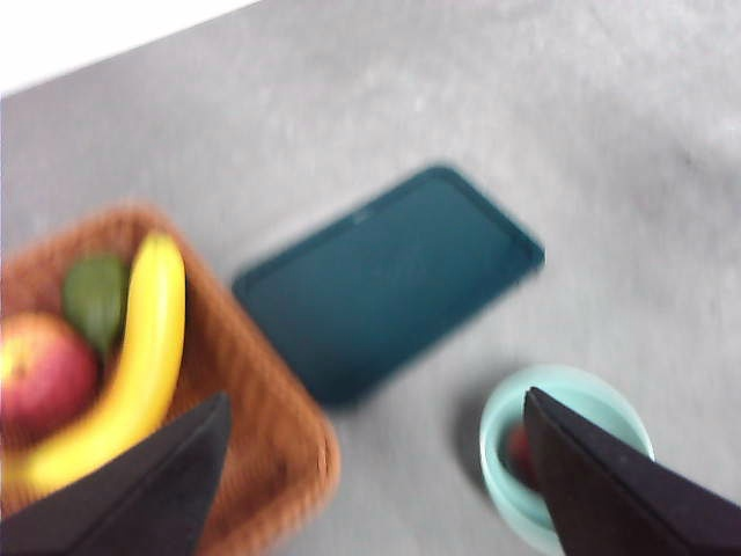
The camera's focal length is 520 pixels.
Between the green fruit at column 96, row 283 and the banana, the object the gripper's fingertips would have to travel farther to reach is the green fruit.
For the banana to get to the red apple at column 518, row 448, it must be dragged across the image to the right.
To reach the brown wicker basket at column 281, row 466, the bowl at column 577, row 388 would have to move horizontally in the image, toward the left.
